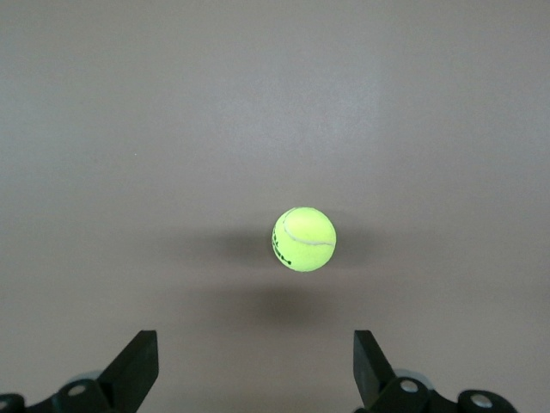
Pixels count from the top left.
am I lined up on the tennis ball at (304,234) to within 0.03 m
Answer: No
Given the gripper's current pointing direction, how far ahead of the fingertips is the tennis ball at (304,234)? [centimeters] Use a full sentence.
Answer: The forward offset of the tennis ball at (304,234) from the gripper's fingertips along the tool axis is 15.5 cm.
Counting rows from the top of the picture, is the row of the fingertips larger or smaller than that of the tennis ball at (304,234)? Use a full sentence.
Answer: The row number is larger for the fingertips.
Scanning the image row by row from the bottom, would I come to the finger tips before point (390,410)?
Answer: No.
